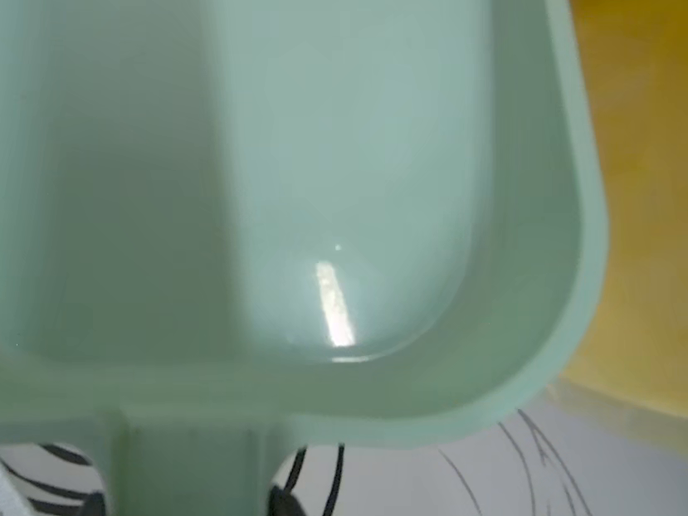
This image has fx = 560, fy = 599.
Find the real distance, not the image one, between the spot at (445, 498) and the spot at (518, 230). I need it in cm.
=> 26.3
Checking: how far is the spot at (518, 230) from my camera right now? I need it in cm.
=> 12.3
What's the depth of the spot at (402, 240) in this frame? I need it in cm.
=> 13.1
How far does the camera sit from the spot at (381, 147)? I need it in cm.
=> 13.1
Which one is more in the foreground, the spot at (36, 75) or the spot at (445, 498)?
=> spot at (36, 75)
